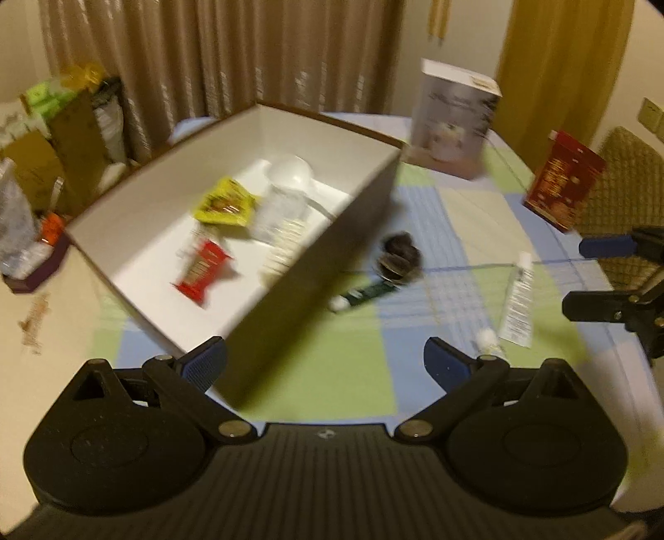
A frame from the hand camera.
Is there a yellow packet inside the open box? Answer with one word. Yes
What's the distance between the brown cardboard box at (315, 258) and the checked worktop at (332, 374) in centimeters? 11.7
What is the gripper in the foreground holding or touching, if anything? The gripper isn't holding anything.
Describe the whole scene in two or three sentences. A table with a blue, green and white checked cover holds an open box with a white interior, and a few small packets and other items are inside it. Around the box are a dark round object, a dark green tube, a white tube, an upright carton and a red packet. Shiny brownish curtains hang behind the table, and a black gripper is in the foreground.
